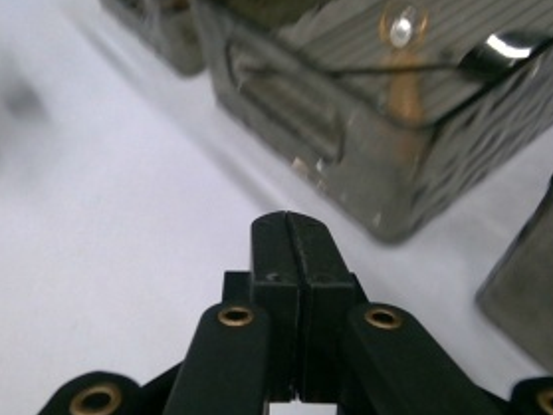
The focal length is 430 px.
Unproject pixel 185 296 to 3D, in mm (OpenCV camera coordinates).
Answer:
(-42, 41, 196)

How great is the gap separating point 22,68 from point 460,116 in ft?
1.062

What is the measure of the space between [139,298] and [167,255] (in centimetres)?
2.5

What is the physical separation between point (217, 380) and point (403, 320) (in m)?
0.029

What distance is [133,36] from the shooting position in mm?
330

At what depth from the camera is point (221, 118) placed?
26.4 centimetres

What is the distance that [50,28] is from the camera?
353 mm

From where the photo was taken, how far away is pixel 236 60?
215 millimetres

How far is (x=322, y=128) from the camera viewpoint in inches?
7.26

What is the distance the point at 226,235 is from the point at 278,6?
0.165 metres

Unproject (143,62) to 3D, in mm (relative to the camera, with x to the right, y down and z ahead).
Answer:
(-97, -105, 308)

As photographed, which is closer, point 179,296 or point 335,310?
point 335,310

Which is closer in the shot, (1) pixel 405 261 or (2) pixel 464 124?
(2) pixel 464 124

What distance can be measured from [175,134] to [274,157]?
0.066 meters

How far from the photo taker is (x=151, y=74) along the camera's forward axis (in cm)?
29.9

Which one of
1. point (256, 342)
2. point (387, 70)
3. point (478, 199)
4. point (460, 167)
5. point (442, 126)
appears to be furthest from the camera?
point (387, 70)

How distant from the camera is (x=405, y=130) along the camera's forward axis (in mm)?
145

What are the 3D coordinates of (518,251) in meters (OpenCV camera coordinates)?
(0.078, 0.014, 0.145)

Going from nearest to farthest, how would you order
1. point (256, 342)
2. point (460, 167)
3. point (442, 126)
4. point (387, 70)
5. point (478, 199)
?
point (256, 342) → point (442, 126) → point (460, 167) → point (478, 199) → point (387, 70)

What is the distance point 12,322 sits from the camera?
0.643 feet

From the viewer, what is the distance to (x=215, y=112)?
0.268 m

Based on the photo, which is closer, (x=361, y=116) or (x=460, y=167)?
(x=361, y=116)
